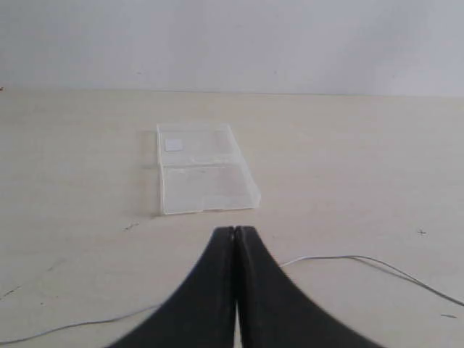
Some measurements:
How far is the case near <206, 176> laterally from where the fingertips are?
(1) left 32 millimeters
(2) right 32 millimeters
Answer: (1) left 32 millimeters
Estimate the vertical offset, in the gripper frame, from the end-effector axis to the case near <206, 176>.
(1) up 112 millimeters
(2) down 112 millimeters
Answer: (2) down 112 millimeters
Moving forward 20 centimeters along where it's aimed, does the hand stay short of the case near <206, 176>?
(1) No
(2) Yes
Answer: (2) Yes
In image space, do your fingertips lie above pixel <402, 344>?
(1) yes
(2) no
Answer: (1) yes
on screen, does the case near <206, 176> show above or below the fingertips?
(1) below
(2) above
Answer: (2) above
